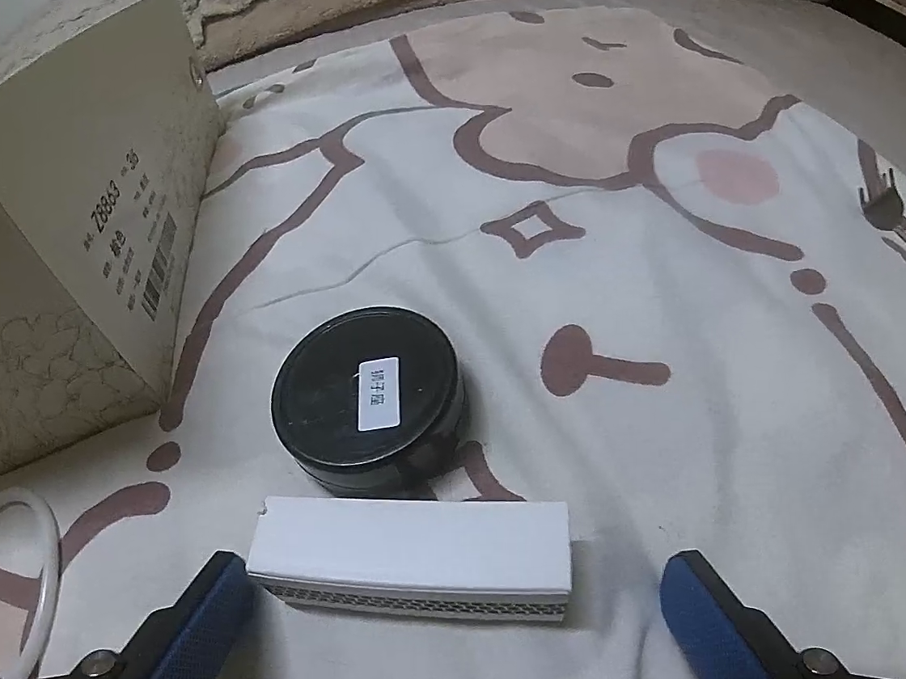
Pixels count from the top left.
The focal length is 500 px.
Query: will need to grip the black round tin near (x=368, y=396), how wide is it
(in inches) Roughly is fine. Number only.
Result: 2
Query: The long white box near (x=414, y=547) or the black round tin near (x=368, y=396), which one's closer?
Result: long white box
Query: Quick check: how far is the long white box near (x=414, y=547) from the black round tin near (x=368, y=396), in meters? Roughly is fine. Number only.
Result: 0.04
